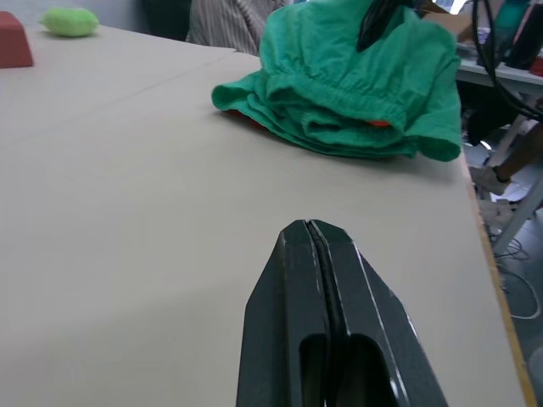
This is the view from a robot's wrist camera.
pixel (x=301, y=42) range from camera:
34.6 centimetres.
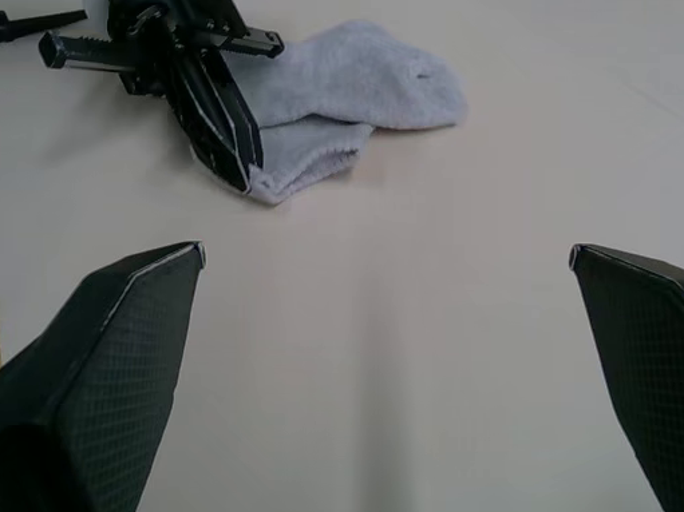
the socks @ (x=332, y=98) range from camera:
29.0 centimetres.
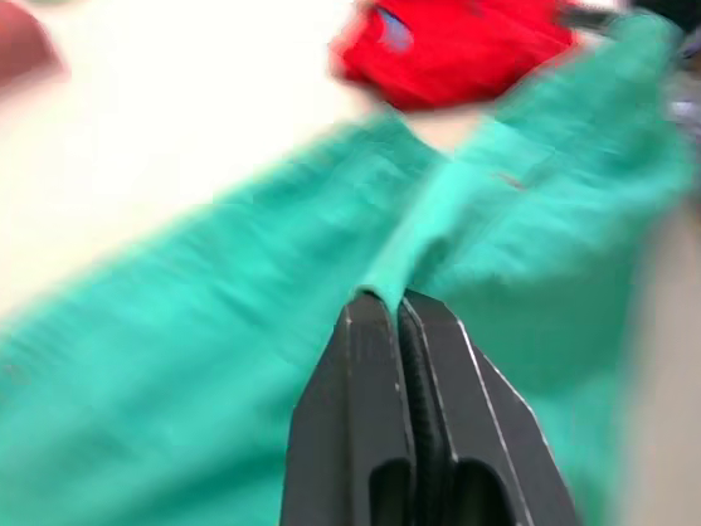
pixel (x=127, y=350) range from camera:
24.4 centimetres.
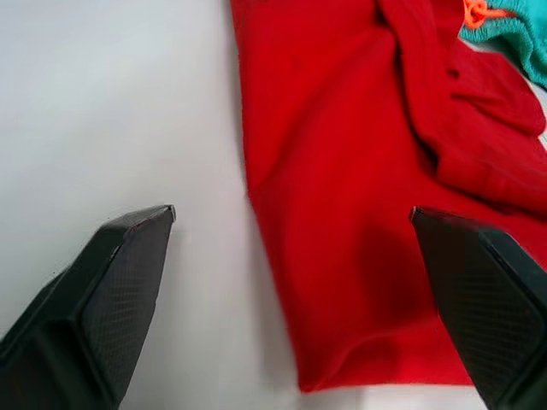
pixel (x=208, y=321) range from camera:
9.8 centimetres.
